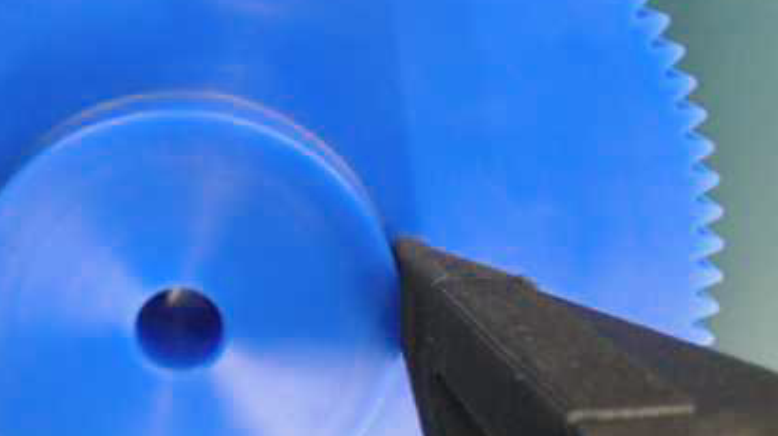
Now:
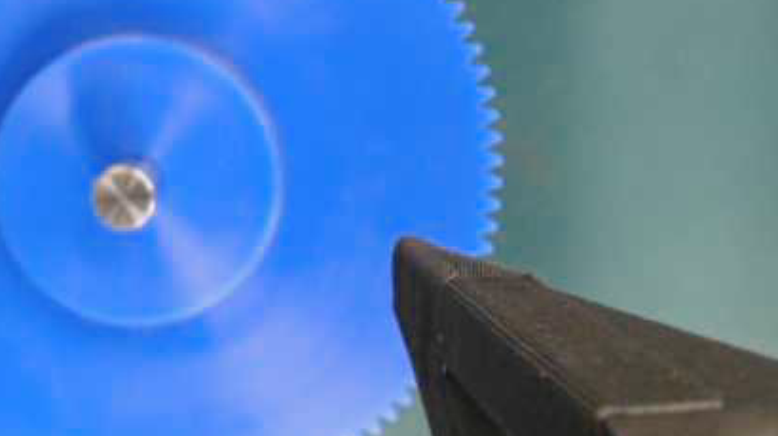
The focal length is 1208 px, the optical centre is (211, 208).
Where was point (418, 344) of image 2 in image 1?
on the gripper
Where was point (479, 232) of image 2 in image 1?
[659, 236]
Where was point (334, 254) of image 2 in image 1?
hidden
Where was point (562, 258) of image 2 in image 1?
[736, 209]
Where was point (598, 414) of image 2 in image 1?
on the gripper
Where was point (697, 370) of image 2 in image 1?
on the gripper
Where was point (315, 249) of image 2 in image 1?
hidden
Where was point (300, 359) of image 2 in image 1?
hidden
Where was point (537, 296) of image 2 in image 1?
on the gripper
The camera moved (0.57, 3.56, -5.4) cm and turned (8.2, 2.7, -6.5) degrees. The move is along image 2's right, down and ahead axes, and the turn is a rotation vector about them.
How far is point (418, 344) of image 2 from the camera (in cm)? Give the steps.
In image 1: it moves with the camera, so can't triangulate
Depth ≈ 15.3 cm
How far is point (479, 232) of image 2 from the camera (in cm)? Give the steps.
In image 1: (659, 236)
Lens distortion: small
Corrected for the turn = (659, 236) rotated by (-8.2, -2.7, 6.5) degrees = (586, 456)
Shift in y = 456 - 232 = 224 px
Pixels from centre = 456 - 208 = 248 px
Depth = (focal length * move down - pixels from centre * move ahead) / shift = (1208 * 3.56 - 248 * (-5.4)) / 224 = (4300.48 - (-1339.2)) / 224 = 5639.68 / 224 = 25.2 cm
